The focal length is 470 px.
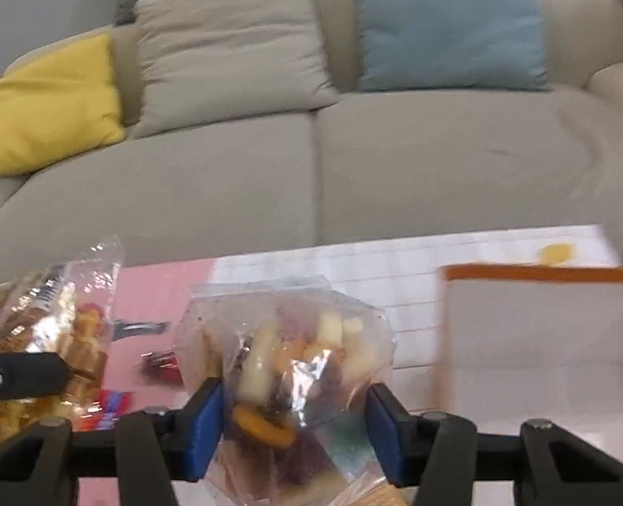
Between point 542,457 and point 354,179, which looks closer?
point 542,457

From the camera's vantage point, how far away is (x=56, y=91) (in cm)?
99.4

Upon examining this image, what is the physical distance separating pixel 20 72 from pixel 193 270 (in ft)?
3.031

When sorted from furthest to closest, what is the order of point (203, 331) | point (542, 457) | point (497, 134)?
1. point (497, 134)
2. point (203, 331)
3. point (542, 457)

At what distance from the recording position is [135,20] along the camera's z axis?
1.119 m

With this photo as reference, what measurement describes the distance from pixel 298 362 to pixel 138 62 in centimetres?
115.8

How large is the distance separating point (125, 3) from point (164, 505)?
1368mm

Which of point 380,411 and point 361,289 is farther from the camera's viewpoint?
point 361,289

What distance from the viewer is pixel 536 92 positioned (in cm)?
93.0

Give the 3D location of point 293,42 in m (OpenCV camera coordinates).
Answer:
(-0.038, -0.463, 0.982)

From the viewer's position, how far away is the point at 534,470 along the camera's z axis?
6.8cm

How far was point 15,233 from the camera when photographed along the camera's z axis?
745 millimetres

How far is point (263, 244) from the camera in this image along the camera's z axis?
0.620 m

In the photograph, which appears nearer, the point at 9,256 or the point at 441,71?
the point at 9,256

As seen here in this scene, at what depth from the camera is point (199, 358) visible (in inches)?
5.27

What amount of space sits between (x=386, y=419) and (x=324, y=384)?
0.078 ft

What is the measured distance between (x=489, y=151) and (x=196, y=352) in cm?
69.3

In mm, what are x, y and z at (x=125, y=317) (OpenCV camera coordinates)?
(-214, 73, 519)

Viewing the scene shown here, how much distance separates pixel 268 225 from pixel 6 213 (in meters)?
0.585

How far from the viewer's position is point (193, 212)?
692 millimetres

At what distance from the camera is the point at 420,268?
0.529 m

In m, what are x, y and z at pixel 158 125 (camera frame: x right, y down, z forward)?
(-0.323, -0.275, 0.954)

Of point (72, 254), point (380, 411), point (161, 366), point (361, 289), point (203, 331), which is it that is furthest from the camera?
point (72, 254)
